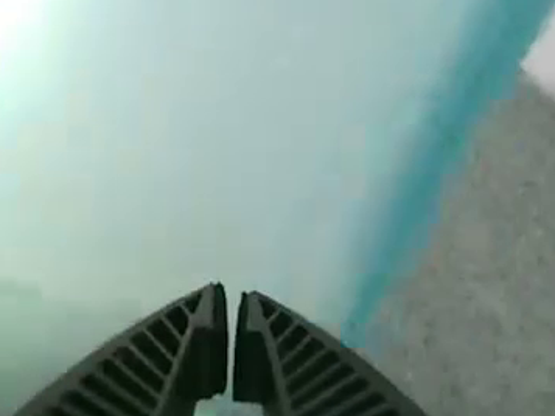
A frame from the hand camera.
Which is nearer to us in this shot, the spot at pixel (x=296, y=331) or the spot at pixel (x=552, y=163)? The spot at pixel (x=296, y=331).
Which is nearer to us in this shot, the spot at pixel (x=546, y=367) or the spot at pixel (x=485, y=174)? The spot at pixel (x=546, y=367).
Which is nearer to us in this shot, the spot at pixel (x=541, y=278) or the spot at pixel (x=313, y=359)? The spot at pixel (x=313, y=359).
